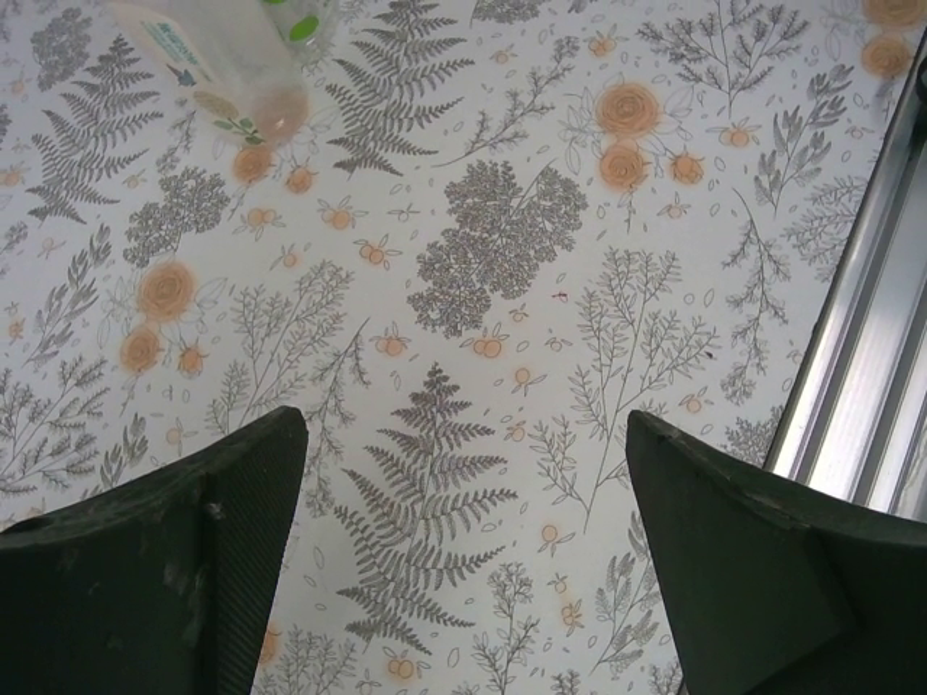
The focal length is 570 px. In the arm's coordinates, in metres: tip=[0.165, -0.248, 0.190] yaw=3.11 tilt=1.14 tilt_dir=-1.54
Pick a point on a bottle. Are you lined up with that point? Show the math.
Bottle: at (223, 51)
Going straight down, the gripper lands at: (509, 465)
Gap right in the picture: about -0.150 m
Gap up in the picture: about 0.224 m
Picture right, in the arm's axes = (cos(yaw), sin(yaw)) = (cos(3.11), sin(3.11)) = (-1.000, 0.032)
Picture up, in the arm's axes = (-sin(yaw), cos(yaw)) = (-0.032, -1.000)
Move = gap right * picture right + gap up * picture up = -0.150 * (-1.000, 0.032) + 0.224 * (-0.032, -1.000) = (0.143, -0.229) m
Target = tip + move = (0.165, -0.248) + (0.143, -0.229) = (0.308, -0.477) m
Distance to move = sqrt(0.143^2 + (-0.229)^2) = 0.270 m
Lined up (within 0.02 m)? 0.270 >= 0.02, so no
